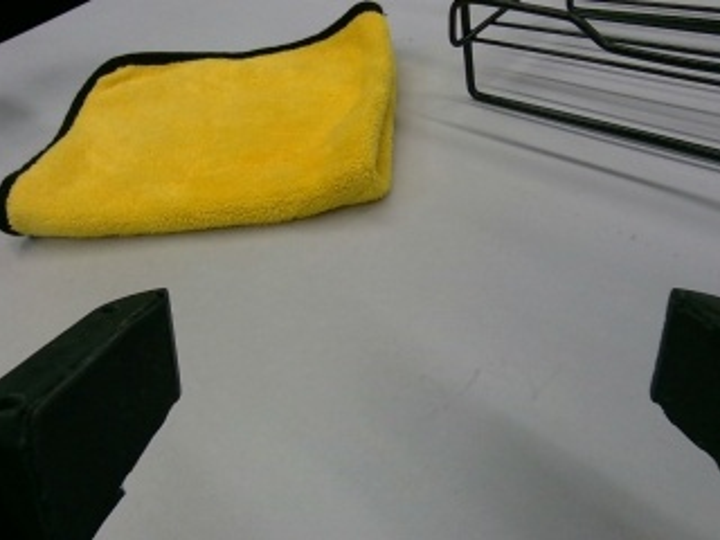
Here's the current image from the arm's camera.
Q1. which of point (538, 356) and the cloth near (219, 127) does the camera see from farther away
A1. cloth near (219, 127)

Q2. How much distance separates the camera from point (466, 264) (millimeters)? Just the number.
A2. 187

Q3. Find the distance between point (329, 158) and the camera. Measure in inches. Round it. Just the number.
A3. 9

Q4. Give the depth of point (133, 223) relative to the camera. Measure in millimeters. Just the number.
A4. 235

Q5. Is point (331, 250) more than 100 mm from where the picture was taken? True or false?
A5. True

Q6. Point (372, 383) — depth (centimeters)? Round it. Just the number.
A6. 16

